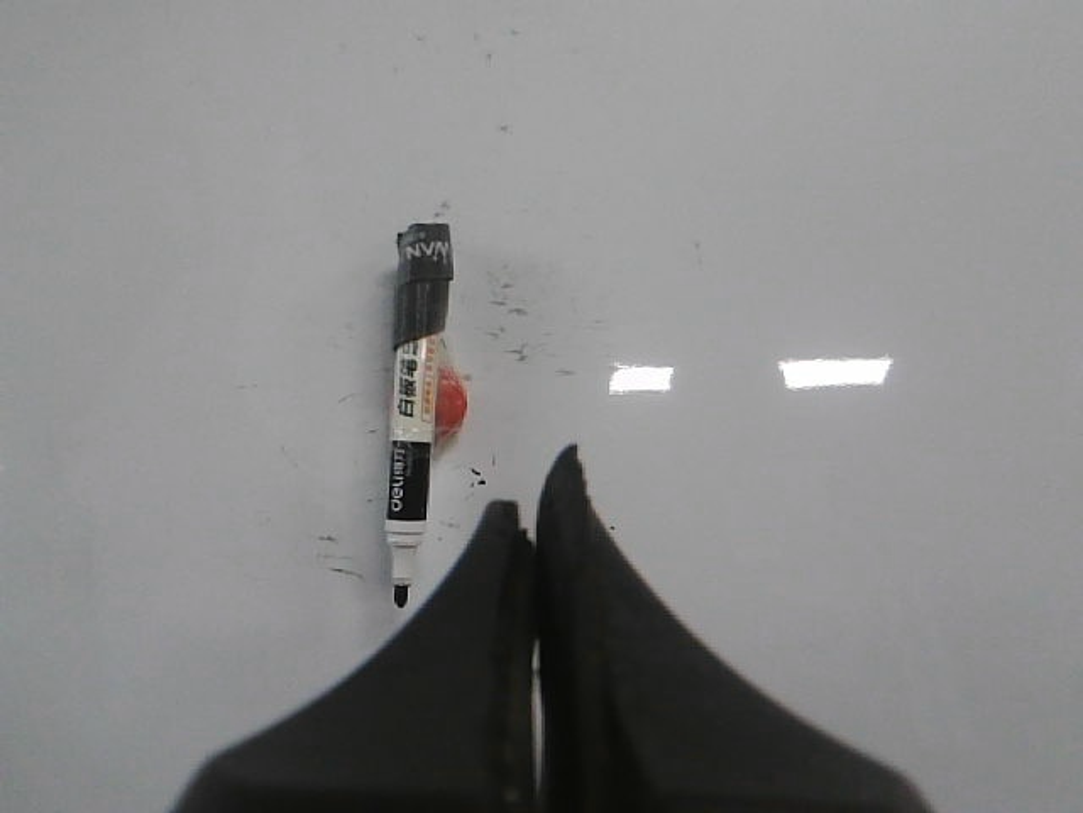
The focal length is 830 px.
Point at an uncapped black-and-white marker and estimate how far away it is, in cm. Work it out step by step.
Pixel: (413, 441)
Edges: (409, 599), (427, 223)
Size in pixels = sqrt((427 - 409)**2 + (599 - 223)**2) = 376 px
True size ~ 14.3 cm
Depth = focal length * true size / size in pixels = 830 * 14.3 / 376 = 31.6 cm
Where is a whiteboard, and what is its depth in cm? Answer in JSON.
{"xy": [846, 168], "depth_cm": 32.6}
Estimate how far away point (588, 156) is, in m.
0.33
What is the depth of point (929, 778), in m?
0.30
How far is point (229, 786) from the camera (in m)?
0.05
